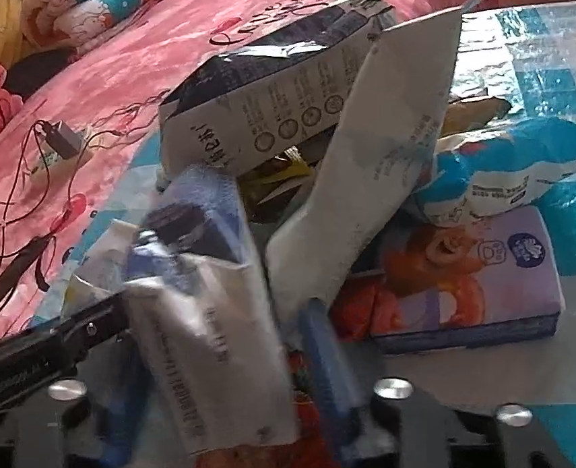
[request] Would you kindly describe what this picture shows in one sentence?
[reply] A black gripper is over a cluttered pile of packets and wrappers on a blue and white surface, with pink patterned fabric behind it.
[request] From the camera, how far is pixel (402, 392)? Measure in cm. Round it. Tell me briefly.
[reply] The range from the camera to pixel (402, 392) is 8 centimeters.
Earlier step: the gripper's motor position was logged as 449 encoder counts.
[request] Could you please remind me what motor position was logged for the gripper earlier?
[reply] The gripper's motor position was logged as 449 encoder counts.
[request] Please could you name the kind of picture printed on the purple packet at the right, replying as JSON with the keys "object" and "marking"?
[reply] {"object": "purple packet", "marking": "cartoon character"}
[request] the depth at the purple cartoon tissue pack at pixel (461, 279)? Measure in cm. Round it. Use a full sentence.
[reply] From the lens, the purple cartoon tissue pack at pixel (461, 279) is about 14 centimeters away.
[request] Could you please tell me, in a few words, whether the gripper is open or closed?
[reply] It looks open.
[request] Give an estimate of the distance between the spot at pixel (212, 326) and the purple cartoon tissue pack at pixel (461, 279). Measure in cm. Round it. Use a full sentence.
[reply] The real-world distance between the spot at pixel (212, 326) and the purple cartoon tissue pack at pixel (461, 279) is approximately 9 centimeters.
